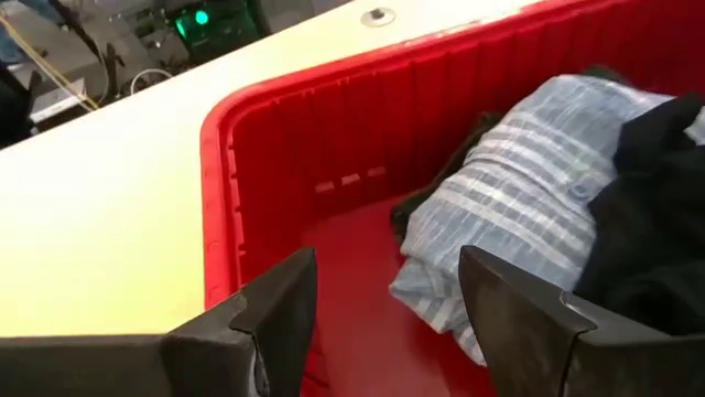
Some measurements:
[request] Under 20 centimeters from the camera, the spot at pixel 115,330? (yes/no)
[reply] no
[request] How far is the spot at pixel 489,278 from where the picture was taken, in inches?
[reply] 3.4 inches
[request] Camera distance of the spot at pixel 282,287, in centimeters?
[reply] 7.7 centimeters
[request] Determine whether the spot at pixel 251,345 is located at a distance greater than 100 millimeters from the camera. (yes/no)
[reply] no
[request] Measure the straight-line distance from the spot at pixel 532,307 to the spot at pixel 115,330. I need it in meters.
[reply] 0.358 meters
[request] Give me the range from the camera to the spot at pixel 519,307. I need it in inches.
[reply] 2.9 inches
